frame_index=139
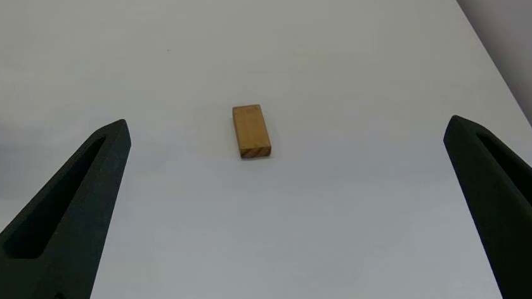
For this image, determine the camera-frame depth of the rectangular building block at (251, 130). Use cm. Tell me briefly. Somewhere near 39.9 cm.
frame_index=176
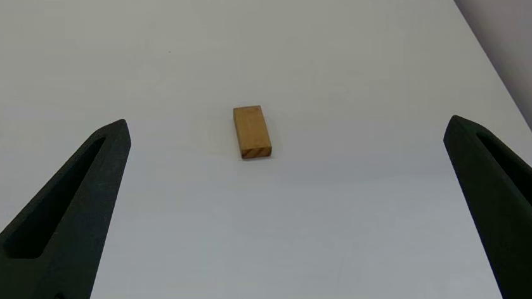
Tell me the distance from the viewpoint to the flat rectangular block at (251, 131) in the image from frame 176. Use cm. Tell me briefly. Estimated at 39.9 cm.
